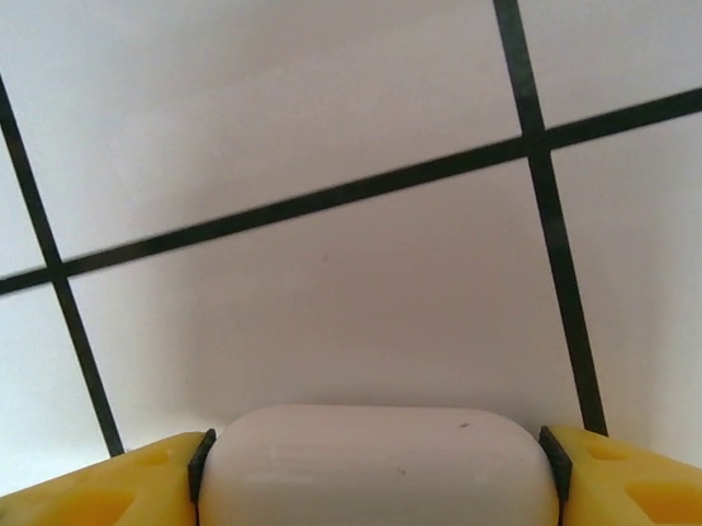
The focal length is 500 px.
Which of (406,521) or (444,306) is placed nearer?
(406,521)

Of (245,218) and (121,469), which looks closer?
(121,469)

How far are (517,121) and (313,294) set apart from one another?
0.05 metres

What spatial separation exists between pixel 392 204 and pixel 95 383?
76 millimetres

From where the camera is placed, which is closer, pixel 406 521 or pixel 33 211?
pixel 406 521

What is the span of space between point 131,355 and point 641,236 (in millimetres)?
103

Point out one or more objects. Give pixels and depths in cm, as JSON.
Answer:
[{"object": "white case", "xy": [378, 492], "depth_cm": 7.3}, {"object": "tiled floor", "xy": [341, 93], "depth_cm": 9.2}]

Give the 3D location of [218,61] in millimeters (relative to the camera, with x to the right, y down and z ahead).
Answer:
(-25, -38, 95)

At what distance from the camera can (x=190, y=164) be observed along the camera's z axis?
9.9cm

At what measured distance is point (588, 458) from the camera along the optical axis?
7.5 cm

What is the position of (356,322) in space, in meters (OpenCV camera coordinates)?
(0.001, 0.012, 0.097)

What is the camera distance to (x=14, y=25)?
0.10m

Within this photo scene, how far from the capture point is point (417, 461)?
7.5cm

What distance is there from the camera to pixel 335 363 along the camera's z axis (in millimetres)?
99

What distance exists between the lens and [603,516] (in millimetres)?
62

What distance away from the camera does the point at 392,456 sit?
2.96 inches

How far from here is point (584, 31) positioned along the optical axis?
8.3 centimetres

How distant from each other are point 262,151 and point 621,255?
68 millimetres
